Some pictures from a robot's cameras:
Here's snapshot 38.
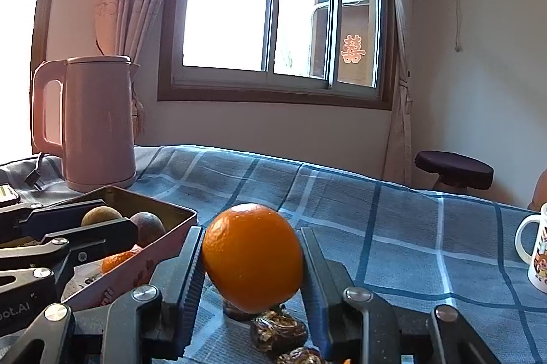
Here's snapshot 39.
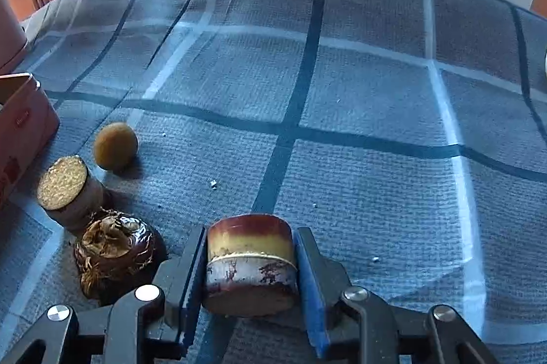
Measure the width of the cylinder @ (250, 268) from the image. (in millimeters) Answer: approx. 31mm
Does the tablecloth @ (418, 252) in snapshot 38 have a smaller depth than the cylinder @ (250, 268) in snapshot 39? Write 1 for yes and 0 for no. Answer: 0
